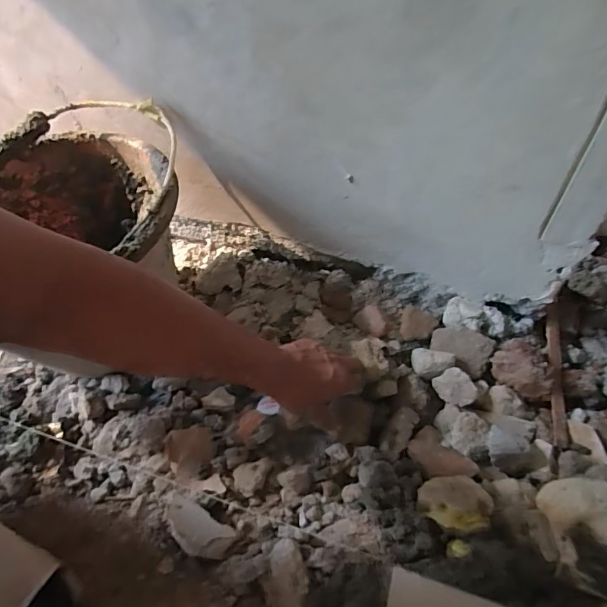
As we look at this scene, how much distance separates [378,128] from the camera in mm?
454

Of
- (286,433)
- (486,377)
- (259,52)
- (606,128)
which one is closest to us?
(606,128)

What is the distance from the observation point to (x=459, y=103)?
41.1 centimetres

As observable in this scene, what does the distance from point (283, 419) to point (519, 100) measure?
1.319ft

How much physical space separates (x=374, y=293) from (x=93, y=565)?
17.91 inches

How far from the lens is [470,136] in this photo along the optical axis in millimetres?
431

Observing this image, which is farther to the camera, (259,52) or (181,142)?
(181,142)

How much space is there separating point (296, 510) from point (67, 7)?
596 millimetres

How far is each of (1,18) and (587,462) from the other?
0.84 meters

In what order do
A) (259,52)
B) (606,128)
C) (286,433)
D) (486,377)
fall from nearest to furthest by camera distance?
(606,128) < (259,52) < (286,433) < (486,377)

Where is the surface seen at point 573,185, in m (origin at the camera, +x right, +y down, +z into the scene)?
(0.270, -0.118, 0.435)

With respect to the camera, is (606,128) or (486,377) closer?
(606,128)

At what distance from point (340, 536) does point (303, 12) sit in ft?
1.64

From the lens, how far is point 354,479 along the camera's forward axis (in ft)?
1.58

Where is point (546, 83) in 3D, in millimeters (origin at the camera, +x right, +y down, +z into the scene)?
(212, -192, 380)

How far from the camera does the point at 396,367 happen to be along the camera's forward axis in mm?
550

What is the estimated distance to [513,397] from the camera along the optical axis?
52.8 cm

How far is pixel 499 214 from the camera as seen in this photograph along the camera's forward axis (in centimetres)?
48.4

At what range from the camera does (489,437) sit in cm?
49.3

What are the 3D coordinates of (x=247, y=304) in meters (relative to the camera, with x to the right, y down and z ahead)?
(-0.080, 0.001, 0.623)

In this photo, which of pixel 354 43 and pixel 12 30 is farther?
pixel 12 30

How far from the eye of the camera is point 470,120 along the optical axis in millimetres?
419

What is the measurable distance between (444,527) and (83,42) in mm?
650
